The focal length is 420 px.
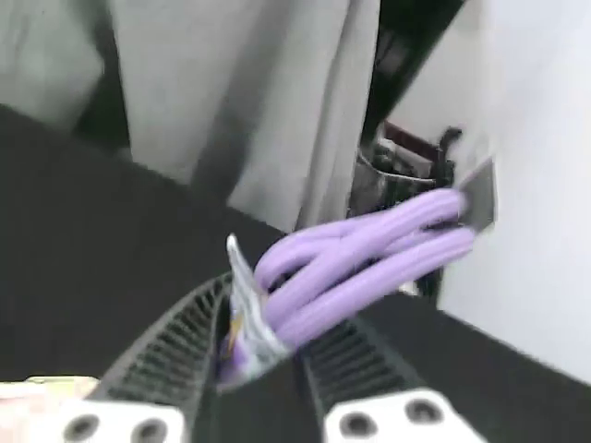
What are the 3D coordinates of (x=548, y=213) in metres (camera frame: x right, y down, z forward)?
(0.505, -0.007, 0.820)

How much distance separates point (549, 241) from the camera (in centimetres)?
78.6

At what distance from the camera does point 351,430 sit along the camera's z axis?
0.08 meters

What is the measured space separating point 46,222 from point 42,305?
0.267 feet

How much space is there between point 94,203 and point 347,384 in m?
0.38

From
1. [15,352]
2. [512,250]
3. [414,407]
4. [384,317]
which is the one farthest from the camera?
[512,250]

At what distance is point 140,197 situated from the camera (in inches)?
16.76

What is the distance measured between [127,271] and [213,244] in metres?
0.08

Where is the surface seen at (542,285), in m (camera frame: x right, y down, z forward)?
(0.454, 0.123, 0.754)

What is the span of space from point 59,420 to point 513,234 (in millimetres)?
959

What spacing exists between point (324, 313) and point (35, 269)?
0.34 metres

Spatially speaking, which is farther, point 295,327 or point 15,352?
point 15,352

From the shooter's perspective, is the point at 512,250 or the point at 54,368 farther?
the point at 512,250

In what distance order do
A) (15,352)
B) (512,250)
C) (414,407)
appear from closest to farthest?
(414,407) → (15,352) → (512,250)

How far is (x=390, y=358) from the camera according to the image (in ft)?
0.31

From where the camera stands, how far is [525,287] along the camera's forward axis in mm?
788

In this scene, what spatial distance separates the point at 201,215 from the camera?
0.44 m

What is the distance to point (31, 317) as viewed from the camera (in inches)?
12.93

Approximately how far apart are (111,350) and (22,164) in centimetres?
20.9

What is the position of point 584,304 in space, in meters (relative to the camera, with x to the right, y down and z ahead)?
(0.463, 0.136, 0.657)

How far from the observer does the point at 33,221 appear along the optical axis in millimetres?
376

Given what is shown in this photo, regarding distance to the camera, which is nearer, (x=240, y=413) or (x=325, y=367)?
(x=325, y=367)

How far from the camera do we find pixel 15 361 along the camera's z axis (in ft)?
1.01
